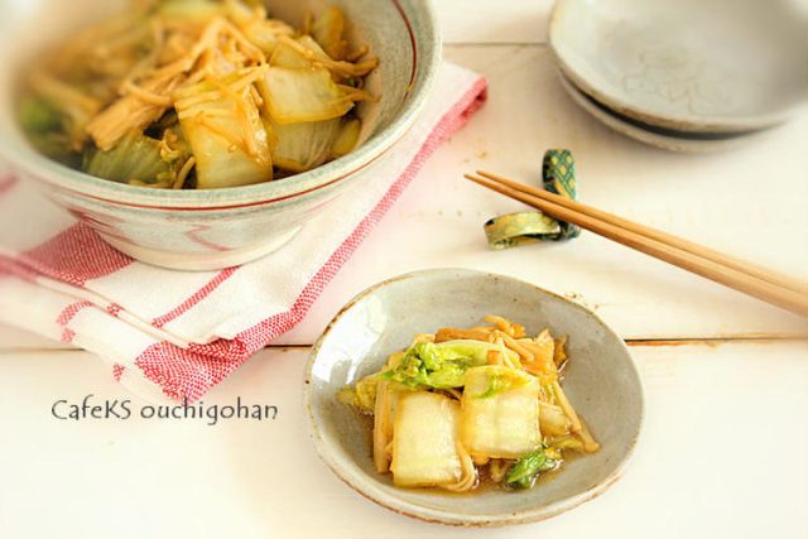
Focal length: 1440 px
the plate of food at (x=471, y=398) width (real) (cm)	13.3
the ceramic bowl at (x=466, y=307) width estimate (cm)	13.8
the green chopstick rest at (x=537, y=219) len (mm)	54
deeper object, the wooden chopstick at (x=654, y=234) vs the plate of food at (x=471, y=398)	wooden chopstick
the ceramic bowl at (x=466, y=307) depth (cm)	61.9
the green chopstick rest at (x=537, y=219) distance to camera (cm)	66.0
